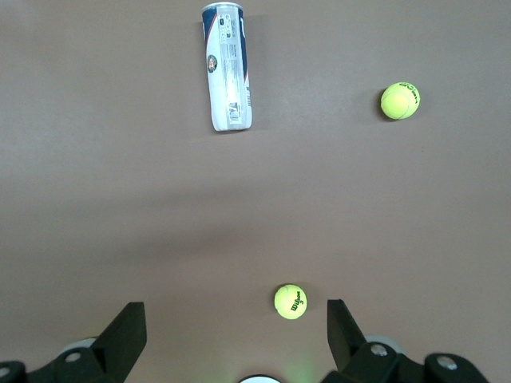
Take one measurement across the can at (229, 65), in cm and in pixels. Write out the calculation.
Physical size ≈ 7.0 cm
Edge pixels: (206, 68), (246, 64)
Size in pixels = √((246 − 206)² + (68 − 64)²) = 40 px
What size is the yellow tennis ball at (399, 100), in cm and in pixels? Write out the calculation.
Physical size ≈ 6.5 cm
Edge pixels: (381, 100), (419, 100)
Size in pixels = 419 − 381 = 38 px
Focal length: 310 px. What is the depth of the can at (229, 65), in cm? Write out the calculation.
Depth = focal length × physical size / size in pixels = 310 × 7.0 / 40 = 54.2 cm
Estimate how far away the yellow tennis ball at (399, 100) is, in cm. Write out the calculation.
Depth = focal length × physical size / size in pixels = 310 × 6.5 / 38 = 53.0 cm
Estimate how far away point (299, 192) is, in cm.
64.2
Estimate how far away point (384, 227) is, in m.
0.65
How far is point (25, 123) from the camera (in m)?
0.62
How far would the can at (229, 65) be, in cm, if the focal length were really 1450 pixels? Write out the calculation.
Depth = focal length × physical size / size in pixels = 1450 × 7.0 / 40 = 253.8 cm
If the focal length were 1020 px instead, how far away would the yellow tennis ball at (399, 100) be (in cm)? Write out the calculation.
Depth = focal length × physical size / size in pixels = 1020 × 6.5 / 38 = 174.5 cm
